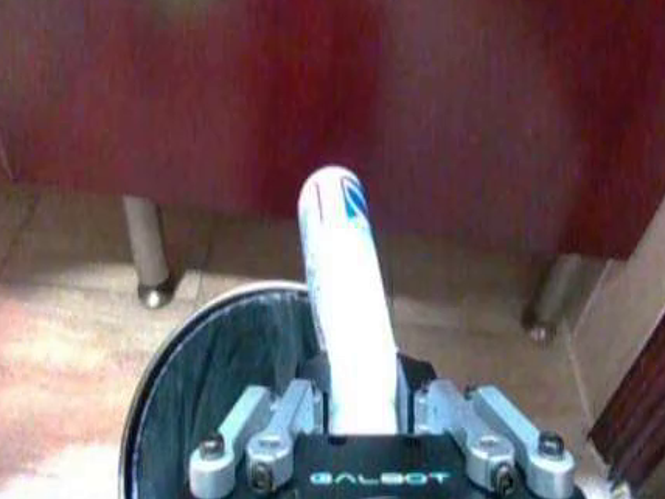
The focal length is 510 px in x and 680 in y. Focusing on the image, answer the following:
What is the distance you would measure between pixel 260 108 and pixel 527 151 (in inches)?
11.63

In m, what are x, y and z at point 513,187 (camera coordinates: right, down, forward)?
(0.210, -0.055, 0.581)

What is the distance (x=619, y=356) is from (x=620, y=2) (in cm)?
37.4

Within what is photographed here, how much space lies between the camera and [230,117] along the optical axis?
0.54 m

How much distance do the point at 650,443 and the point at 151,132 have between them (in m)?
0.64

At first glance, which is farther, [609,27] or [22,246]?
[22,246]

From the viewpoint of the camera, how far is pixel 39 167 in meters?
0.59

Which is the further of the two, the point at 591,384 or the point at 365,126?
the point at 591,384

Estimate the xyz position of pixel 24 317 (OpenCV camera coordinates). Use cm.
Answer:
(-44.7, 7.3, 73.6)

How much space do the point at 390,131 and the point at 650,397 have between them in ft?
1.27

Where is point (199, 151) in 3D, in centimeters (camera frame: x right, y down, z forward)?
(-15.1, -8.4, 57.0)

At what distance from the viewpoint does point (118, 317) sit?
749mm

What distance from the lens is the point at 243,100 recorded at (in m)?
0.53

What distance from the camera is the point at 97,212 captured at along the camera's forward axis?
33.61 inches

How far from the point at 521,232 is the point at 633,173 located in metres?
0.13

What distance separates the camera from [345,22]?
18.82 inches

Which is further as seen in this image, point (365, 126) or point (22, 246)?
point (22, 246)

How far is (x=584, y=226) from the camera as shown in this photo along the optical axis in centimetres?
61.3

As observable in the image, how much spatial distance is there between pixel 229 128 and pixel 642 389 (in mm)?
537

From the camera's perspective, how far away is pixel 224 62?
0.51 meters

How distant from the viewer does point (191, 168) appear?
0.58 meters
